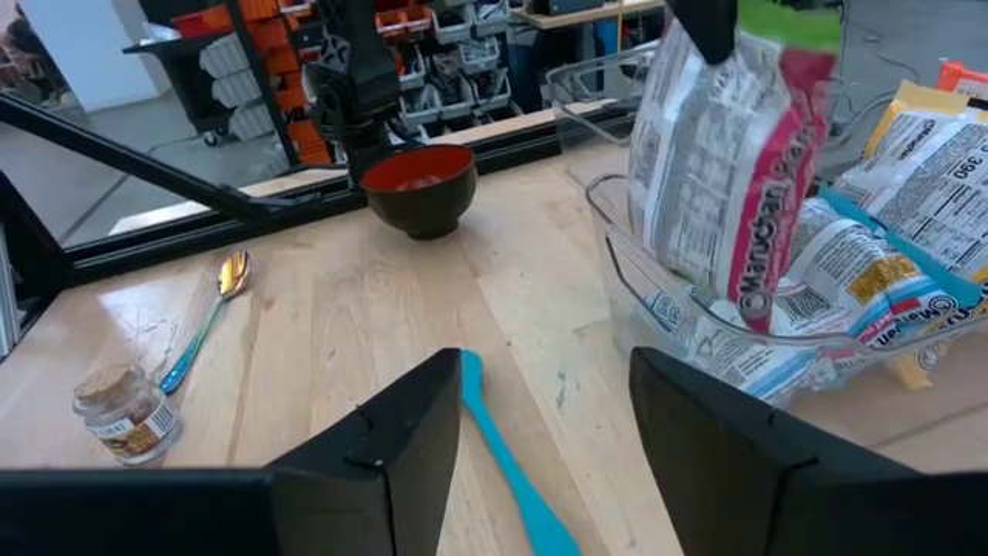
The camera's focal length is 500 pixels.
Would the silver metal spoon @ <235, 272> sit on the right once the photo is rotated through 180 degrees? Yes
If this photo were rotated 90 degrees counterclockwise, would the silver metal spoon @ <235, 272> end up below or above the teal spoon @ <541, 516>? Below
